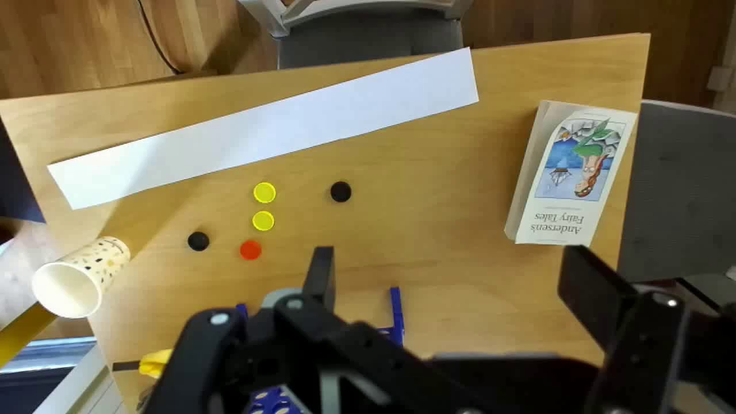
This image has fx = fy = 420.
So which is further, the red token or the book? Reply in plain English.
=> Of the red token and the book, the one farther from the camera is the red token.
Judging by the image, how wide do you think the book is? Reply in plain English.
=> To fit around the book, the fingers should spread 12.7cm.
What's the span of the book along its longest direction? Reply in plain English.
=> Tip to tip, the book measures about 19.6cm.
The board near [396, 322] from the red token near [250, 249], distance? Reply in plain English.
=> The real-world distance between the board and the red token is approximately 26.2cm.
Report the point-to-point distance between the book near [568, 178] and the white strip near [276, 129]. Reply in plain English.
=> Measured point to point, the book and the white strip are 41.2cm apart.
